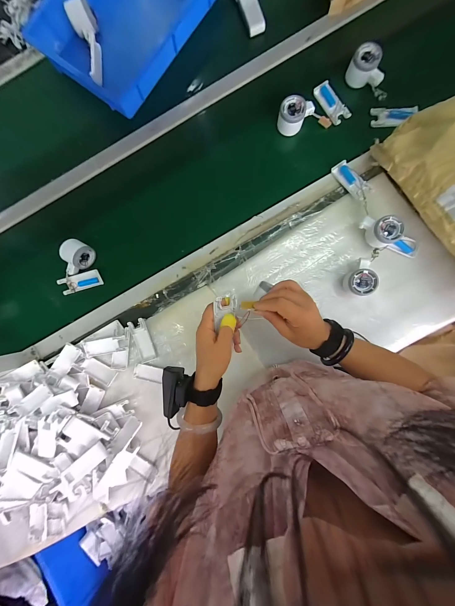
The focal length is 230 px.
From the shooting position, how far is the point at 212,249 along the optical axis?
0.561m

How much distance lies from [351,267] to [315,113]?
0.374 meters

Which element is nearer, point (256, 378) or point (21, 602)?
point (256, 378)

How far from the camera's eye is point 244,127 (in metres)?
0.673

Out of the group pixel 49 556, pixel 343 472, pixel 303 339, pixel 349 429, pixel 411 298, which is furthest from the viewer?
pixel 49 556

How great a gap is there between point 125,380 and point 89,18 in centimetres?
87.6

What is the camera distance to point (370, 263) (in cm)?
49.9

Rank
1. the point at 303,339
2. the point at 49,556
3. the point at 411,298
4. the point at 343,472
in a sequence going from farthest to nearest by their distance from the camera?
the point at 49,556, the point at 411,298, the point at 303,339, the point at 343,472

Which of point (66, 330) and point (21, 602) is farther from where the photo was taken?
point (21, 602)

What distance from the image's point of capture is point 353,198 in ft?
1.726

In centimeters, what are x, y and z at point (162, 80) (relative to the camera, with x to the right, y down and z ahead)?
(-16.9, -57.6, 58.4)

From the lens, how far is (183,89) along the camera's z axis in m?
0.597

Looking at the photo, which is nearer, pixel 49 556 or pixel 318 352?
pixel 318 352

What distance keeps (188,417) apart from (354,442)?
22.9 centimetres

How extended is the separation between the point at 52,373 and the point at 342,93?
973 millimetres

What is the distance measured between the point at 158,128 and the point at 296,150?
1.192 ft

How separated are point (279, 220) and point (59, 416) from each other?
0.682m

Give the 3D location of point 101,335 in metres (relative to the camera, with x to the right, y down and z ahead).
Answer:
(-0.308, 0.080, 0.552)

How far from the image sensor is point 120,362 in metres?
0.559

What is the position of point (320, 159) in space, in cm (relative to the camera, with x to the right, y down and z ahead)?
(23.6, -36.7, 57.7)

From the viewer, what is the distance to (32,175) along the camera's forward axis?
2.006 ft

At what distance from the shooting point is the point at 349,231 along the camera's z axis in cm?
52.2

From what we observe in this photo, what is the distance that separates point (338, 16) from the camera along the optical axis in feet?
1.753
